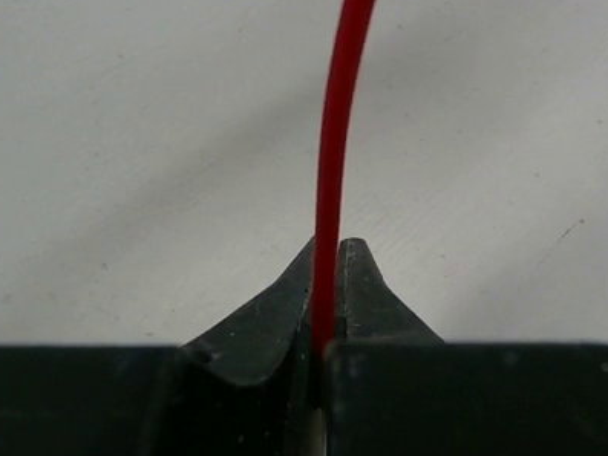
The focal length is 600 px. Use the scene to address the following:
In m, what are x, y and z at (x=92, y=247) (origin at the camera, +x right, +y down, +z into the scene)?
(-0.097, 0.008, 0.288)

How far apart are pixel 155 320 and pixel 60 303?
41 millimetres

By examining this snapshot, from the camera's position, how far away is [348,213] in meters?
0.31

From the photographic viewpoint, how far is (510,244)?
0.31 meters

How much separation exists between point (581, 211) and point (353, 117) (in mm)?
138

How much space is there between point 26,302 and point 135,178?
74 millimetres

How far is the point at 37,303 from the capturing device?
0.902 ft

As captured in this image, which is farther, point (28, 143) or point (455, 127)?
point (455, 127)

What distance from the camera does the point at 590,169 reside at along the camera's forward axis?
334mm

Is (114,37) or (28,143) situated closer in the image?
(28,143)

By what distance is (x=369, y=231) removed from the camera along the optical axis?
305 millimetres

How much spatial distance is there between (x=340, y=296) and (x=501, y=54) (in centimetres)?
31.0

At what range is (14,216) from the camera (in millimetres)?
290

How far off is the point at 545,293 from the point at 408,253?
2.92 inches

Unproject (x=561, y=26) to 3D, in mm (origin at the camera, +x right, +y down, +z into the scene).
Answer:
(171, -134, 378)

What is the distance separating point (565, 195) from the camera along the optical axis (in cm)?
32.5

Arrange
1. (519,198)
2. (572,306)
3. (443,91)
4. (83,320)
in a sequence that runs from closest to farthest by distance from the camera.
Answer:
(83,320), (572,306), (519,198), (443,91)

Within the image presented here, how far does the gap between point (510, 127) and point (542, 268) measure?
0.09 m

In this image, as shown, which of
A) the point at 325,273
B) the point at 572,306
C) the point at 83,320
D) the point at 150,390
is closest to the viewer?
the point at 150,390

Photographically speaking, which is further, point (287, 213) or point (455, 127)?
point (455, 127)

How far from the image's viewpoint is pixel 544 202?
0.32 meters

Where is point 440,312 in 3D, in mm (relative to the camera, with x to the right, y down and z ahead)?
(66, 41, 291)

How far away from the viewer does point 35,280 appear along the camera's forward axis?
27.9 centimetres
